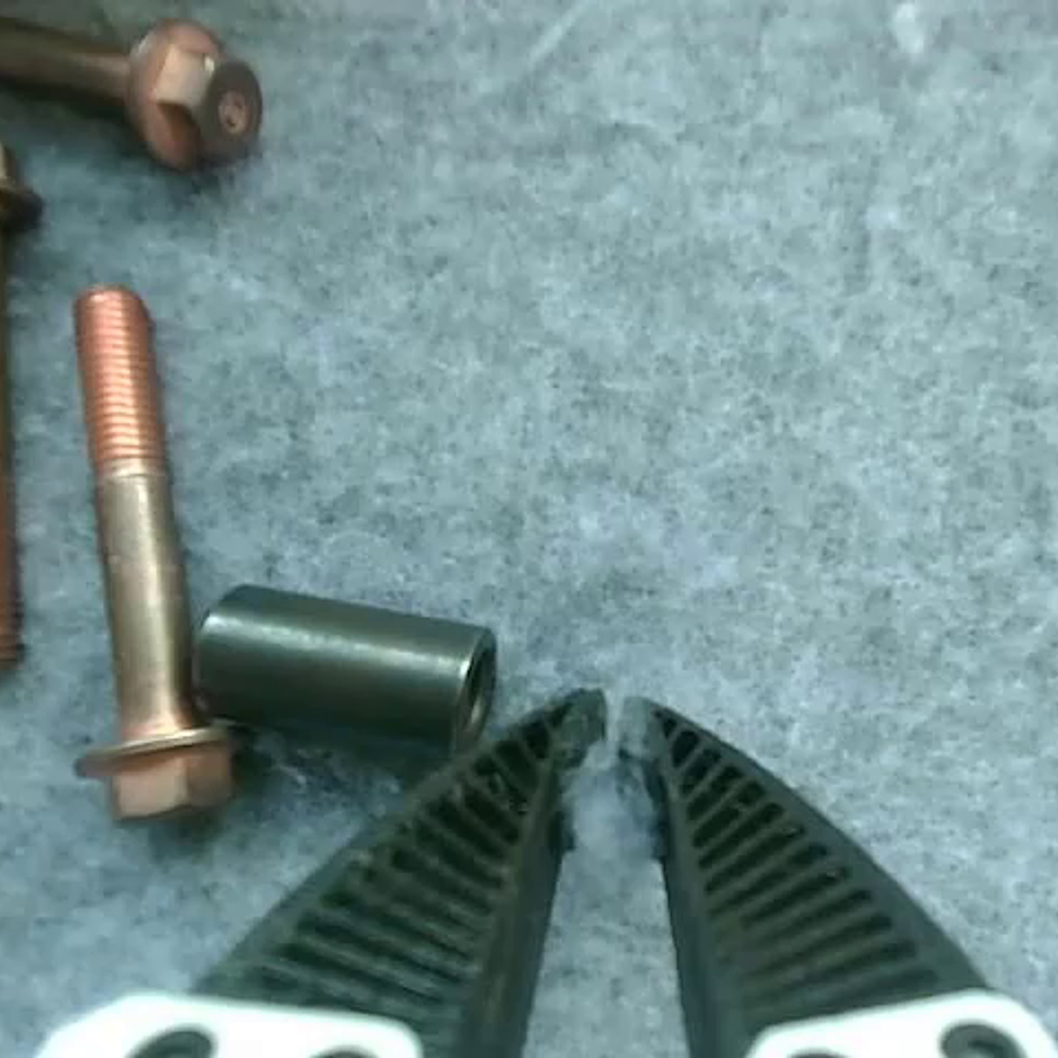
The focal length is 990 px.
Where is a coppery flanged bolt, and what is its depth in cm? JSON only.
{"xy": [168, 761], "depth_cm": 12.6}
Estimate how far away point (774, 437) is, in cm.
14.2
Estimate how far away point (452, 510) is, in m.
0.141
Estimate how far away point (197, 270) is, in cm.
14.7
